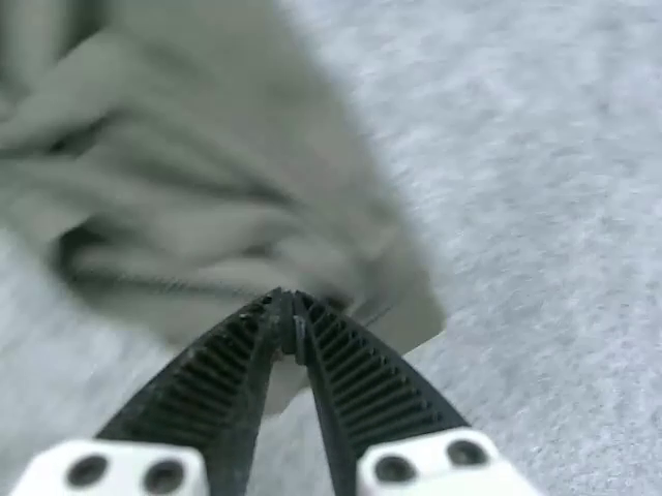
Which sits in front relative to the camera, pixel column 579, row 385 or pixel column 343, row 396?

pixel column 343, row 396

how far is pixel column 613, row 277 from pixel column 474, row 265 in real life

roughly 7.9 centimetres

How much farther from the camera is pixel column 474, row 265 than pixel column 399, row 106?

roughly 3.1 centimetres

